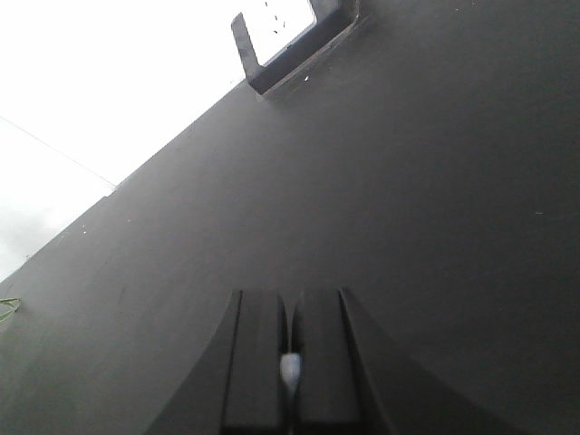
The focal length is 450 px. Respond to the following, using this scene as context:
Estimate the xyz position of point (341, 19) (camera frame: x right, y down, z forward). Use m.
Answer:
(0.052, -0.187, 0.455)

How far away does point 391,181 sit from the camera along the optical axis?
0.931 feet

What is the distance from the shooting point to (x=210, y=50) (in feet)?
1.966

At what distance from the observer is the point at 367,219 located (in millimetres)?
281

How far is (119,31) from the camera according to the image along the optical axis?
0.594m

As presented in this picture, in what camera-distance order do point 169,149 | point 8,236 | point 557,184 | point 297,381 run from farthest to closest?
point 8,236 > point 169,149 > point 557,184 > point 297,381

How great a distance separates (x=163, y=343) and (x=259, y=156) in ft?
0.642

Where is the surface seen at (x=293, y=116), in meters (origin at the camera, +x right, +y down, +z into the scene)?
(0.003, -0.086, 0.440)

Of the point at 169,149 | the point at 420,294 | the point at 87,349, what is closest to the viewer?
the point at 420,294

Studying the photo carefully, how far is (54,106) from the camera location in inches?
27.76

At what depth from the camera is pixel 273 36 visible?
0.498m

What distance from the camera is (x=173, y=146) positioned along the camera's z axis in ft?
2.316

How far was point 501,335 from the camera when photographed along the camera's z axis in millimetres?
178

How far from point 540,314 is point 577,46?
148 mm

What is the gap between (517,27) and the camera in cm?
27.5

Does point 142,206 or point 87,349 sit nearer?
point 87,349

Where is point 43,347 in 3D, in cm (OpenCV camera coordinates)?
(-32.6, 19.1, 59.6)

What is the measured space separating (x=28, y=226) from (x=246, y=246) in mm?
804

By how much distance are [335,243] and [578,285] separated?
144mm

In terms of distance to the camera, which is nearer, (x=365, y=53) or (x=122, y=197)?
(x=365, y=53)

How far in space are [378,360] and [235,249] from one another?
0.306 metres

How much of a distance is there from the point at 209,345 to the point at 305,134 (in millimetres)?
324

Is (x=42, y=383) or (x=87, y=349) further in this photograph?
(x=42, y=383)
